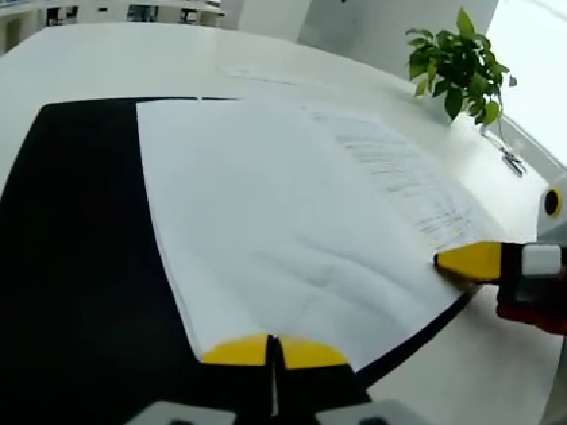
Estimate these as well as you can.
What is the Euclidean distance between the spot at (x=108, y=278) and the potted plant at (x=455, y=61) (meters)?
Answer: 0.967
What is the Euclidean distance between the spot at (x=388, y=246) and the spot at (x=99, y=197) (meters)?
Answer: 0.199
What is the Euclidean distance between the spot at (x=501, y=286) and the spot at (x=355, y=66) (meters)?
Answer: 1.071
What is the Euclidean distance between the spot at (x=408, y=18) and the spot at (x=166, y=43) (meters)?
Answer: 2.704
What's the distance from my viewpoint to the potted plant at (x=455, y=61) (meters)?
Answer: 0.670
